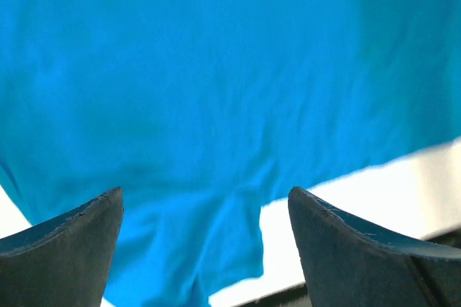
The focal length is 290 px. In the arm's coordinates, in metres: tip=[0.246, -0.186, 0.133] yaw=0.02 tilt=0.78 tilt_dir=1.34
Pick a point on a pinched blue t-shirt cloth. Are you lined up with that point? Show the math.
Pinched blue t-shirt cloth: at (204, 103)
Going straight down, the gripper lands at: (175, 165)
Offset right in the image ~ 0.028 m
Offset up in the image ~ 0.057 m
Image right, in the arm's axes = (cos(yaw), sin(yaw)) = (cos(0.02), sin(0.02)) = (1.000, 0.020)
Image up, in the arm's axes = (-sin(yaw), cos(yaw)) = (-0.020, 1.000)
Move = offset right * image right + offset up * image up = 0.028 * (1.000, 0.020) + 0.057 * (-0.020, 1.000) = (0.027, 0.058) m
Target = tip + move = (0.246, -0.186) + (0.027, 0.058) = (0.273, -0.128) m
Distance to move = sqrt(0.027**2 + 0.058**2) = 0.064 m
Lined up (within 0.02 m)? 0.064 >= 0.02, so no
